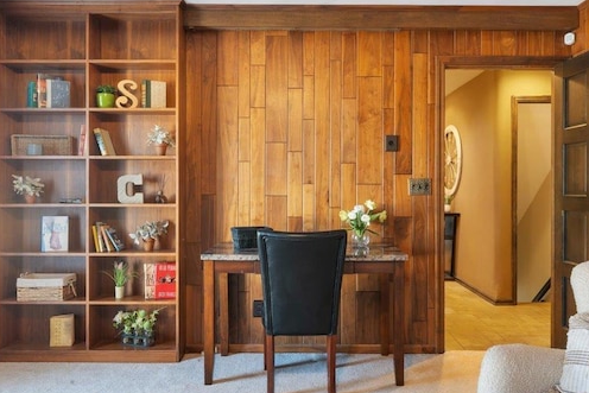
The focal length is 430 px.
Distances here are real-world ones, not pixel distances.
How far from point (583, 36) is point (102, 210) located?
12.0 feet

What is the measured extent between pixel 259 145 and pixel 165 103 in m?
0.74

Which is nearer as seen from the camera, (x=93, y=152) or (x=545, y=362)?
(x=545, y=362)

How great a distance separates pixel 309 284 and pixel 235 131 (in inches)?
53.5

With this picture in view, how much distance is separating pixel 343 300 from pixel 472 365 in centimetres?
96

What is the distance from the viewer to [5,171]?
10.0ft

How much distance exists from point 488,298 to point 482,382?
11.3 feet

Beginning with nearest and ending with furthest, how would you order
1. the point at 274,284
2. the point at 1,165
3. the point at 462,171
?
1. the point at 274,284
2. the point at 1,165
3. the point at 462,171

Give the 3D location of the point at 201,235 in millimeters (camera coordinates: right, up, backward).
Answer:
(-686, -287, -3173)

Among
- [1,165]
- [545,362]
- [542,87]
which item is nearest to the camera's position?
[545,362]

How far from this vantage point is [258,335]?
3.17 metres

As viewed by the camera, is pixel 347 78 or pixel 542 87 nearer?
pixel 347 78

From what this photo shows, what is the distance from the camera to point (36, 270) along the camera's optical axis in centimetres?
320

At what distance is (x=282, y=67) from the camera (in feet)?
10.3

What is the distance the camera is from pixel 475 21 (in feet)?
9.87

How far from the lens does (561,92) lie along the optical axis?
9.92 feet

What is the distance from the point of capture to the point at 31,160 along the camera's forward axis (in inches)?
125

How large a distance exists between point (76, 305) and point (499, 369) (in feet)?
9.43

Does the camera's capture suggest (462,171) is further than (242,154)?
Yes

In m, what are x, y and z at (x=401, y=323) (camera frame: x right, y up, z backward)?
(0.66, -0.78, -2.62)

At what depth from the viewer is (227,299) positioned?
3.09 m

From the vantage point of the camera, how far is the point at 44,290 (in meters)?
2.99

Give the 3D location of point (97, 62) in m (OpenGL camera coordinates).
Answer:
(-1.36, 0.93, -2.96)
